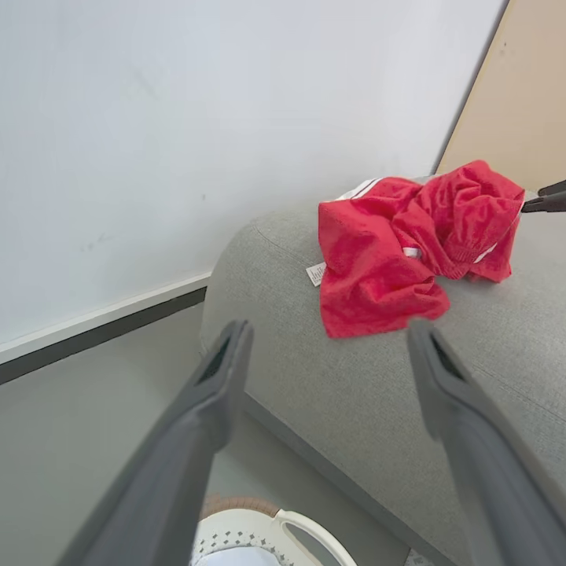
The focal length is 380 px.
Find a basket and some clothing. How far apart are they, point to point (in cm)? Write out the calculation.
Basket: pixel (259, 527), depth ~ 39.4 cm
Clothing: pixel (415, 244), depth ~ 40.8 cm
Gap in the image plane ~ 33.9 cm
Depth gap = 40.8 - 39.4 = 1.4 cm
Straight-line distance = sqrt(gap in the image plane**2 + depth gap**2) = sqrt(33.9**2 + 1.4**2) = 33.9 cm
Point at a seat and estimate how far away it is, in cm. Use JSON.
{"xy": [525, 353], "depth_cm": 40.0}
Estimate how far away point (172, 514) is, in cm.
6.2
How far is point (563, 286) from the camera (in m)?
0.521
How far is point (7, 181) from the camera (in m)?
0.439
